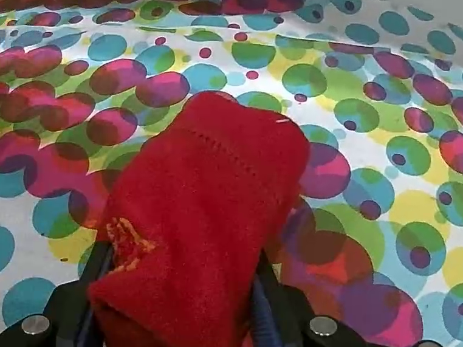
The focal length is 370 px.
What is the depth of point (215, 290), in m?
0.089
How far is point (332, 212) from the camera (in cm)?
14.0
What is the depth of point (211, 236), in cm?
9.5
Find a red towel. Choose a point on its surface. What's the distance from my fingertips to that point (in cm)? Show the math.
Where the fingertips would meet: at (182, 262), depth: about 12.9 cm
Red towel: at (195, 208), depth: about 9.7 cm
Forward = object depth - fingertip depth = 9.7 - 12.9 = -3.2 cm
Right of the fingertips: about 0.3 cm
Down from the fingertips: about -2.4 cm
Total distance = sqrt(forward^2 + right^2 + down^2) = sqrt((-3.2)^2 + 0.3^2 + (-2.4)^2) = 4.0 cm
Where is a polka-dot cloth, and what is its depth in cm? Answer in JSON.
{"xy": [445, 217], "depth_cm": 13.1}
